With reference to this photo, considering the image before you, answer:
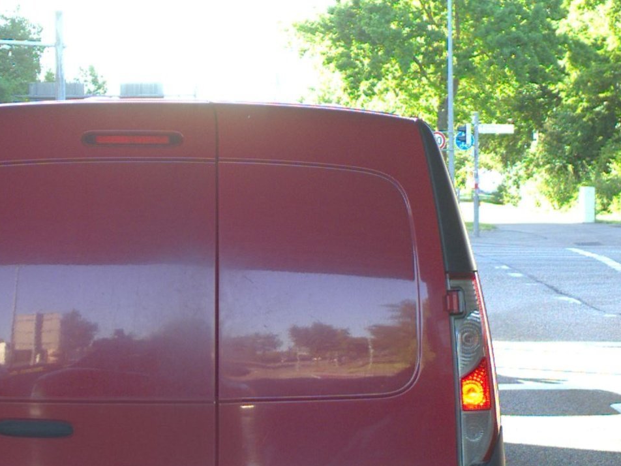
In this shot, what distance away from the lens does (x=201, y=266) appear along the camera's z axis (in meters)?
5.12

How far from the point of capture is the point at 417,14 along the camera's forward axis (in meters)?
72.8

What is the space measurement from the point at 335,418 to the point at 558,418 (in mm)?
10652

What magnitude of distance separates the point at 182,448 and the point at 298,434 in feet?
0.88

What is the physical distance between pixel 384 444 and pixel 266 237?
54 cm

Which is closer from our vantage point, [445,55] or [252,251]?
[252,251]

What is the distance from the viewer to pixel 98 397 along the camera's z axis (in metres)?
5.05

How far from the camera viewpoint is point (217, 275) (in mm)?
5095

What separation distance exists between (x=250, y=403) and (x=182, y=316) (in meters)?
0.25

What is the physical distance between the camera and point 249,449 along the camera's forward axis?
505 cm

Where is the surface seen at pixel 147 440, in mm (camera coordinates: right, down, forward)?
(-368, 464, 5042)

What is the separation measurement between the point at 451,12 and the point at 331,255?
70.8m

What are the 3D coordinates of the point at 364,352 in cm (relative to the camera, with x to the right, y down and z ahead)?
(12, 27, 514)

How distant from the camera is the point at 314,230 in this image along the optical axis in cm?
515

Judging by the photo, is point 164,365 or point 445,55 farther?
point 445,55

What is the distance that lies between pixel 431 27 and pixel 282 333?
225 ft

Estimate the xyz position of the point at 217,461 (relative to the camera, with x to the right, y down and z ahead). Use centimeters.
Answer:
(-21, 52, 507)

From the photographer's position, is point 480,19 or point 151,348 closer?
point 151,348

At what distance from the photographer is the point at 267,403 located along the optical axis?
5086 millimetres

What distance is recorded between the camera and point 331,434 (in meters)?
5.07

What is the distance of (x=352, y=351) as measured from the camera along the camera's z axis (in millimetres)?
5110
